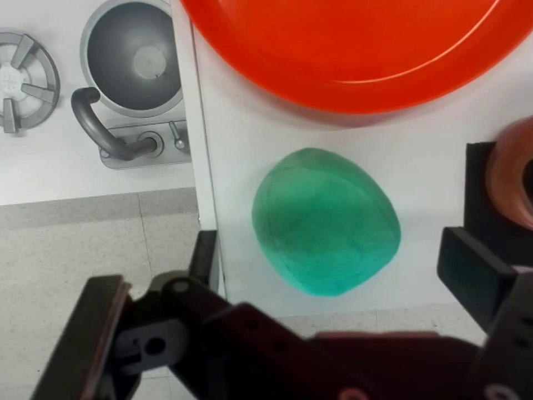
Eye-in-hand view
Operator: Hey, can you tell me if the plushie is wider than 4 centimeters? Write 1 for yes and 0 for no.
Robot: 1
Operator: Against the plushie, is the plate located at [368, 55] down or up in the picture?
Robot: up
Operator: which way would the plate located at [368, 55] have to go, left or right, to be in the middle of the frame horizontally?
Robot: left
